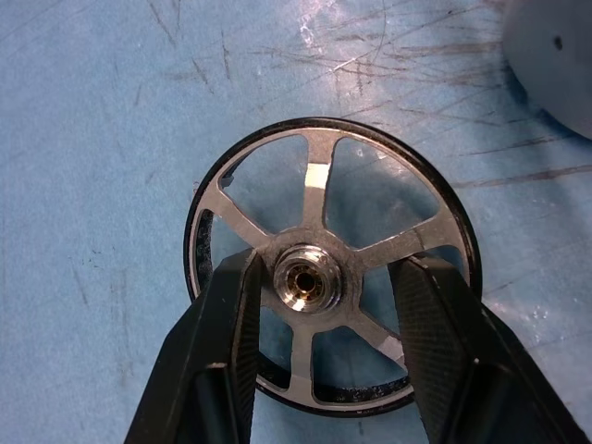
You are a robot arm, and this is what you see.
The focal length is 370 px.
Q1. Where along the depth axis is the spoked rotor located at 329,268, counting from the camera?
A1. approximately 10.0 centimetres

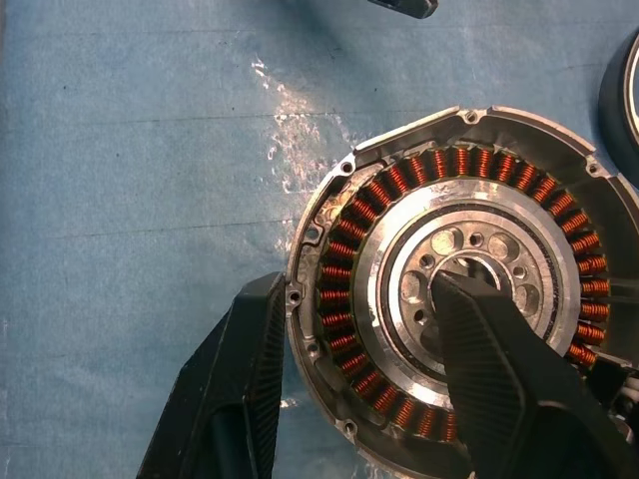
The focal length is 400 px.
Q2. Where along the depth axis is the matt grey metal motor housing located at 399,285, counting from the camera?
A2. approximately 10.7 centimetres

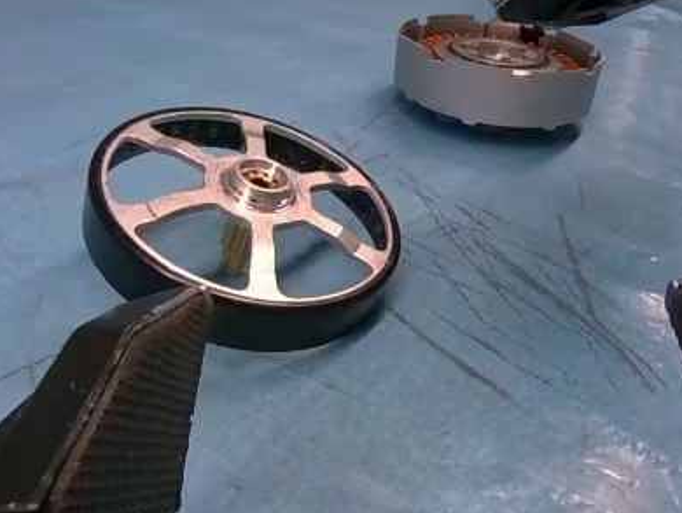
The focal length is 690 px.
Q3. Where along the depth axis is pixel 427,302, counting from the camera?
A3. approximately 19.4 centimetres

